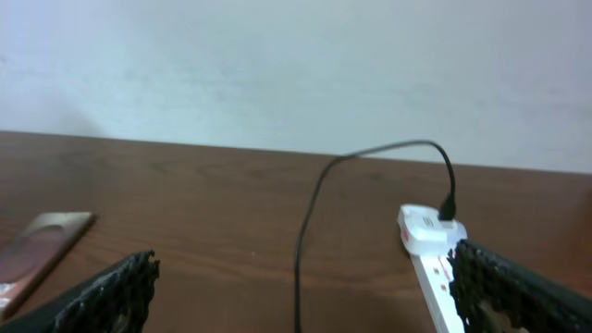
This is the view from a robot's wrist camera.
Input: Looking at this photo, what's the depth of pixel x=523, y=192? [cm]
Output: Looking through the camera, pixel x=523, y=192 is about 53.2 centimetres away.
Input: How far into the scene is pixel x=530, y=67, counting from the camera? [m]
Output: The camera is separated from pixel x=530, y=67 by 0.539 metres.
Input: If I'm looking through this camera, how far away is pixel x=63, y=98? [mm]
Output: The camera is separated from pixel x=63, y=98 by 649 millimetres.
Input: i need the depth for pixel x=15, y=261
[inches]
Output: Along the camera's viewing axis, pixel x=15, y=261 is 13.7 inches out.
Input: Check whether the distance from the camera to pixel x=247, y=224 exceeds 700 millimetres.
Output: No.
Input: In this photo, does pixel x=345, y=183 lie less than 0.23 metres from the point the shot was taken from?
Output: No.
